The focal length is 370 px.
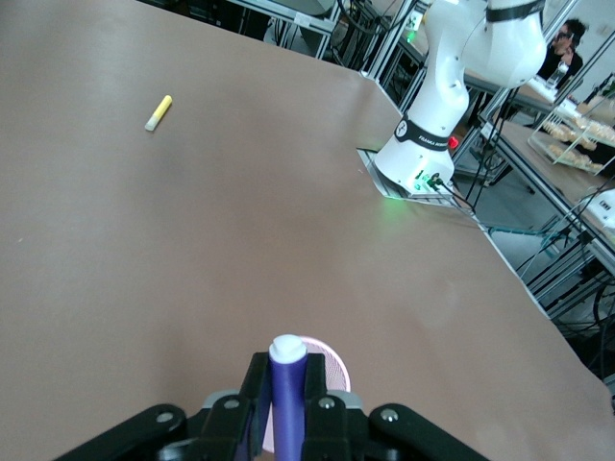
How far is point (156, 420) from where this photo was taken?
0.11 m

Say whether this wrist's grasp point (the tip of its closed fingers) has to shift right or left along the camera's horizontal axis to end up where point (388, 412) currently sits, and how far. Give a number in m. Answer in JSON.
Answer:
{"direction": "right", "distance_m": 0.033}

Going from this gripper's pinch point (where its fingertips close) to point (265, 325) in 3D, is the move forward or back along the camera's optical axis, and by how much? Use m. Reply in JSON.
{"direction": "forward", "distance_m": 0.329}

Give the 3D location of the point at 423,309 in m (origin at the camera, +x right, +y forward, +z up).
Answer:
(0.191, 0.628, -0.127)

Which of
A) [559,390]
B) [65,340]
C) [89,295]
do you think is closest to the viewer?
[65,340]

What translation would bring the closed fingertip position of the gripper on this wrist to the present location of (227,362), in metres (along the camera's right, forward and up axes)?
(-0.088, 0.275, -0.089)

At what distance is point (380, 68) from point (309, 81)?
1.496 ft

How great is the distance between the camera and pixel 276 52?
50.16 inches

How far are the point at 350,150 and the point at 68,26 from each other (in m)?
0.73

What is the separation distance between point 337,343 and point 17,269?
402 millimetres

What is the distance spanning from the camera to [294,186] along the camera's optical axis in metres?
0.74

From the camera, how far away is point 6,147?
54.6cm

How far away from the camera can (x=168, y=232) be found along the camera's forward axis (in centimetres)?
54.4

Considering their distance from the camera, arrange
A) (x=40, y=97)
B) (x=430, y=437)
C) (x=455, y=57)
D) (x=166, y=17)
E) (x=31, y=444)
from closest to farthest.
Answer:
(x=430, y=437), (x=31, y=444), (x=40, y=97), (x=455, y=57), (x=166, y=17)

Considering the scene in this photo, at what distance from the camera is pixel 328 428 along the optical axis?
102 millimetres

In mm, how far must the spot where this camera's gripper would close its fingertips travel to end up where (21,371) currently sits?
340

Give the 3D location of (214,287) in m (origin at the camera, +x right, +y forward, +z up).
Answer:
(-0.130, 0.507, -0.072)

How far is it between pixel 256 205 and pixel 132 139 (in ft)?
0.83

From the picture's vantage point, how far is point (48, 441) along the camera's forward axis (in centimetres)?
32.9

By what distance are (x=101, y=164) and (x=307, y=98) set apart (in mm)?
657

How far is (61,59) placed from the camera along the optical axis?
76.4cm

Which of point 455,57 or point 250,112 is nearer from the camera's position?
point 455,57

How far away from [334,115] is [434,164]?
0.35 metres

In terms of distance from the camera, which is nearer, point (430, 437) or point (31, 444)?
point (430, 437)

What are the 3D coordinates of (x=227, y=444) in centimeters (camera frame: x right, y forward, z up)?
(-2.1, 9.1, -5.2)

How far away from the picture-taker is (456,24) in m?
0.70

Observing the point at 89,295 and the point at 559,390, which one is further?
the point at 559,390
